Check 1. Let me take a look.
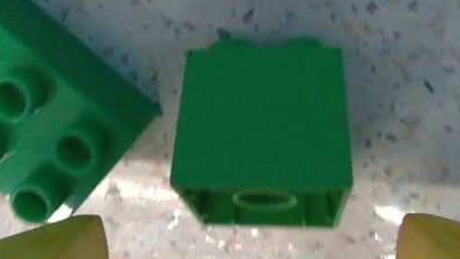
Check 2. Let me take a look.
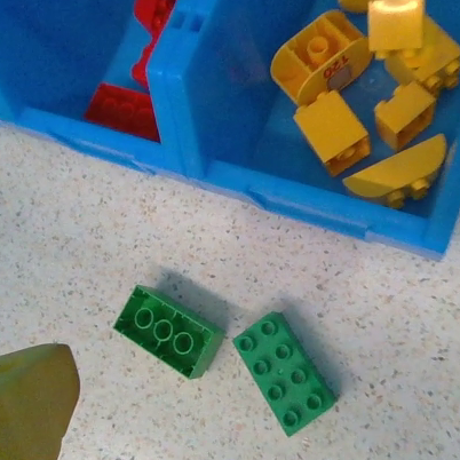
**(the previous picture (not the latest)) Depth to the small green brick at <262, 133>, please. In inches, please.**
3.2 inches.

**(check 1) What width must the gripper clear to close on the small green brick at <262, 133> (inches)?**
1.3 inches.

